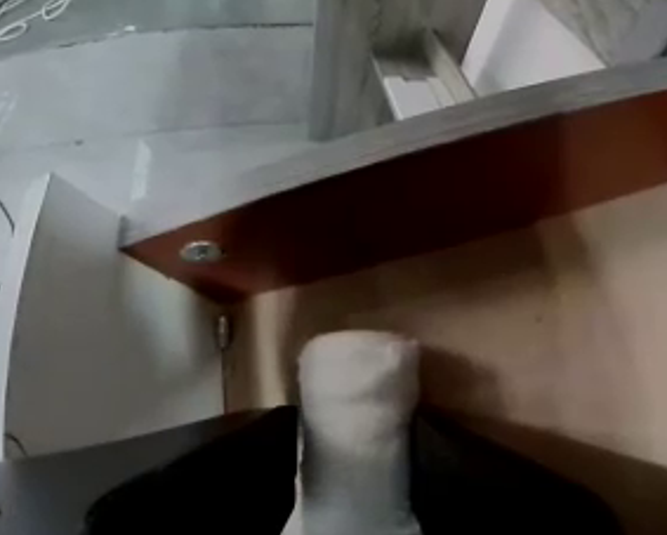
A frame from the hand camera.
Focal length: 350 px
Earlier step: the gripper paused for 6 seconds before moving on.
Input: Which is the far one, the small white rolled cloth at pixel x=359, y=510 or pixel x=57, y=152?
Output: Pixel x=57, y=152.
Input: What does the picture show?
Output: A white, roll-like object sits between dark gripper fingers, in front of an open wooden compartment with a reddish-brown inner panel and a pale panel at the left.
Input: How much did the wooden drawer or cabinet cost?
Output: I can't tell its price from a photo.
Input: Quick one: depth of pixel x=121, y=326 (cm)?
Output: The camera is 9cm from pixel x=121, y=326.
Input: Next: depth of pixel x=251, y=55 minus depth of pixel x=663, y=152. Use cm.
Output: The gap is 63cm.
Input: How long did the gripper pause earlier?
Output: 6 seconds
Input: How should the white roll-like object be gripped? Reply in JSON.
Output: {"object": "white roll-like object", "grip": "close gently around its sides", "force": "light", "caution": "avoid bumping the nearby panels"}
